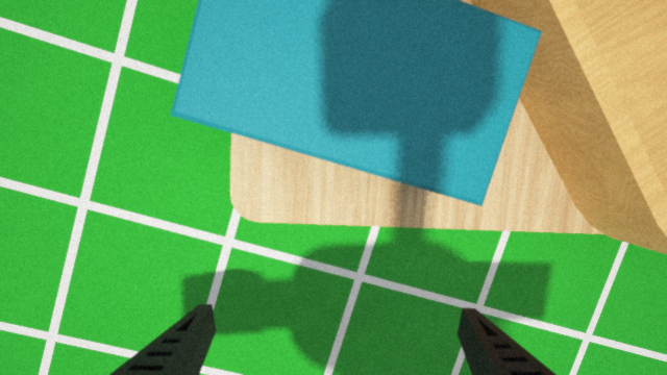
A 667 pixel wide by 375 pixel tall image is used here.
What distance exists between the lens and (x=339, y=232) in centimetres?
14.9

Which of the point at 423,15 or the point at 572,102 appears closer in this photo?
the point at 423,15

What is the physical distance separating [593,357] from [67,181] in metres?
0.254

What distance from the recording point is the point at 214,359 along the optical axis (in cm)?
15.1

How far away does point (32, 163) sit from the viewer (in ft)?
0.440

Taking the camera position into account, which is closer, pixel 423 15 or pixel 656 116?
pixel 423 15

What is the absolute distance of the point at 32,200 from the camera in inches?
5.34

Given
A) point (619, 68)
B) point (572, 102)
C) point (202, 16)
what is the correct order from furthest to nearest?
point (619, 68), point (572, 102), point (202, 16)

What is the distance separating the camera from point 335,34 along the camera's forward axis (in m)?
0.100

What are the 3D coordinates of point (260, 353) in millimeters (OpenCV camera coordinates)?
(-33, 75, 152)

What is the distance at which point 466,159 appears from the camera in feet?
0.355

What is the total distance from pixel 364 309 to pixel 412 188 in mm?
60

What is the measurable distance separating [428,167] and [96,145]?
12.9 cm

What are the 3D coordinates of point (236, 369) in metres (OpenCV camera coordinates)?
(-0.044, 0.082, 0.152)

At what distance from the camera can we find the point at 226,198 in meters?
0.142

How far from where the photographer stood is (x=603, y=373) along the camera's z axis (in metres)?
0.170

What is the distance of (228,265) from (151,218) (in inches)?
1.47
